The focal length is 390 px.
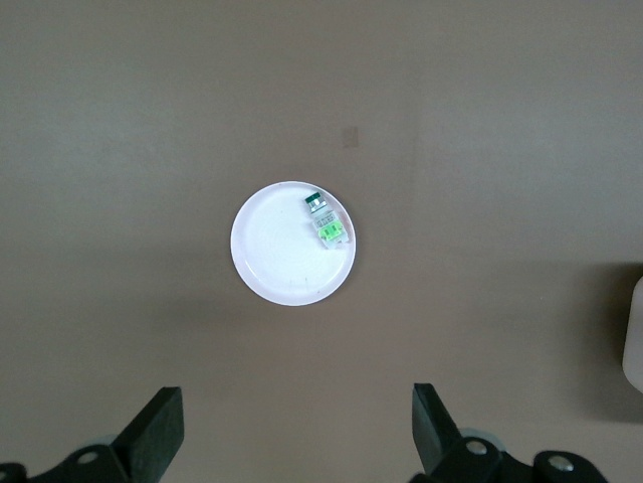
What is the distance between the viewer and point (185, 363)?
625 millimetres

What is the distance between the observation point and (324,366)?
2.030 feet

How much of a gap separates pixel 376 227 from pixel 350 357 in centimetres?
20.9

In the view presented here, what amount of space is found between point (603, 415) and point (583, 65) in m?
0.534

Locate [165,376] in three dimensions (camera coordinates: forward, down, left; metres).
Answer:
(0.629, 0.212, 0.259)

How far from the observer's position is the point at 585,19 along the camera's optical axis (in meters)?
0.533

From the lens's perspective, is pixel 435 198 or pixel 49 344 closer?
pixel 435 198

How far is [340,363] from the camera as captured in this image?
2.025ft

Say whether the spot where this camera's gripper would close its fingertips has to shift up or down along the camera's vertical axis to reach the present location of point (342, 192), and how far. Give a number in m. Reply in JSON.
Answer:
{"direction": "up", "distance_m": 0.141}

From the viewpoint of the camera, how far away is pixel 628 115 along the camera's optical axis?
0.549m

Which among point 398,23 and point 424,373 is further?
point 424,373

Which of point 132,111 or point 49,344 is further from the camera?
point 49,344

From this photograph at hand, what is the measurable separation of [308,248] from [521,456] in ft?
1.603

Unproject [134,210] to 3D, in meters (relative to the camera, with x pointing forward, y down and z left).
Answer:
(0.590, -0.053, 0.290)

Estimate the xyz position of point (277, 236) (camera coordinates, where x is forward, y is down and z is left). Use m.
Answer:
(0.588, -0.013, 0.070)

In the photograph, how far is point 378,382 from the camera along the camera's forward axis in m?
0.620

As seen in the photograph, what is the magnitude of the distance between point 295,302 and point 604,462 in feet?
1.859

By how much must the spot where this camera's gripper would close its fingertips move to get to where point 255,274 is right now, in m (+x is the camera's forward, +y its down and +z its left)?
(0.432, -0.019, 0.095)

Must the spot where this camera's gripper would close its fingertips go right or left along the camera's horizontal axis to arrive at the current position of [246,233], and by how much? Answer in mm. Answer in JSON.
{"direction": "left", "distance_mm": 107}

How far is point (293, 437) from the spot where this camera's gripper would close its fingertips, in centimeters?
53.9

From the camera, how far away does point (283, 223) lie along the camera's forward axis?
58.5 centimetres

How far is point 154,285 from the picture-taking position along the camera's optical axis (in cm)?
60.7

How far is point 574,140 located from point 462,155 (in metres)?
0.161

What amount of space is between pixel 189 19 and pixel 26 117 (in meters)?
0.284

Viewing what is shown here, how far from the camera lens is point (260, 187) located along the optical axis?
0.580 meters
